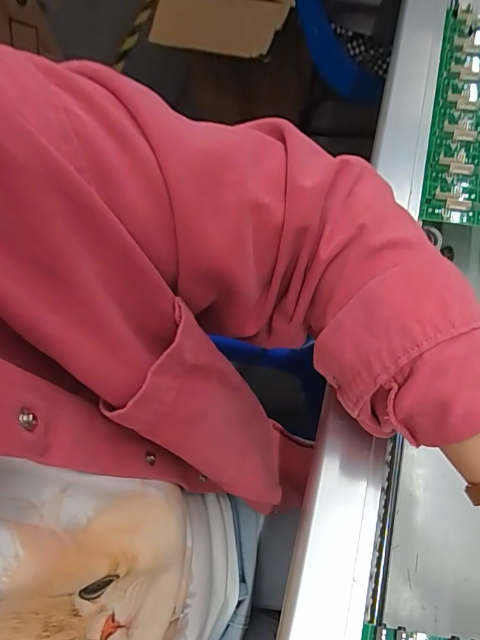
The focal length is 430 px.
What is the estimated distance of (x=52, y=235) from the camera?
0.600 ft

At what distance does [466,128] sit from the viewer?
1.406ft

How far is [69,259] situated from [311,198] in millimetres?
111

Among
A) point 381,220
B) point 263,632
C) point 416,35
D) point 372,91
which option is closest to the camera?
point 381,220

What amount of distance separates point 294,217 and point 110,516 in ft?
0.577

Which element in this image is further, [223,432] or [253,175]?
[223,432]

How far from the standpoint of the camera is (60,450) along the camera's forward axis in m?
0.197

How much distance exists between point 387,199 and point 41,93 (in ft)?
0.508

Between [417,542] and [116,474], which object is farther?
[417,542]

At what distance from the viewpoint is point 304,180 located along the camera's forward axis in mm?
227

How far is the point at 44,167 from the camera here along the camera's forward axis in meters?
0.179

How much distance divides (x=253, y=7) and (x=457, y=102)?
111.0 cm

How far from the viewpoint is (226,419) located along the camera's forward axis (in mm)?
274

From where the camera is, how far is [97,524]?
0.702 ft

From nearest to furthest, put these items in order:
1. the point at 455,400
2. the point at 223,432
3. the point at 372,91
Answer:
the point at 455,400 → the point at 223,432 → the point at 372,91

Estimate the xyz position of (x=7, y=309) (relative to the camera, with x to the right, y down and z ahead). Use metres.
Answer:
(-0.080, 0.001, 0.181)

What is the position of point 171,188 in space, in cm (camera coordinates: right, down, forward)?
(-2.4, -4.8, 20.3)

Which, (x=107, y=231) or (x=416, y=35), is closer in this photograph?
(x=107, y=231)

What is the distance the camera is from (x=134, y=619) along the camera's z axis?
21.9cm

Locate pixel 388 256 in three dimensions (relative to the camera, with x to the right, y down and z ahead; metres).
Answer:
(0.075, -0.028, 0.218)

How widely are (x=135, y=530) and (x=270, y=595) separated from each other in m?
0.279

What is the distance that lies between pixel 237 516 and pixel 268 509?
0.037m

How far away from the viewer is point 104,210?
192 millimetres
